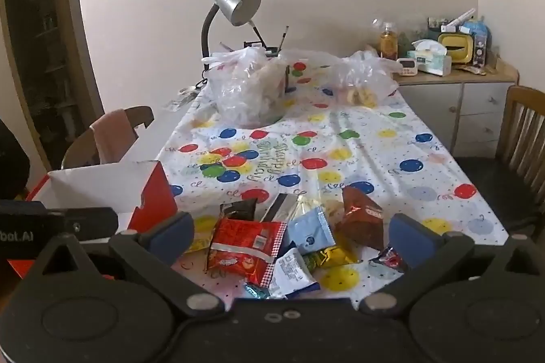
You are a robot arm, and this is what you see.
(1) Tell me the width of the pale blue packet in the real world. Give it in centimetres. Digits only.
Solution: 6.6
(2) the box at (113, 180) vs the pink towel at (113, 133), which is further away
Solution: pink towel
(3) If you stretched a string from the pale blue packet at (309, 230) straight to the box at (113, 180), how long would it be? Give it in centimetres. Digits only.
Solution: 35.7
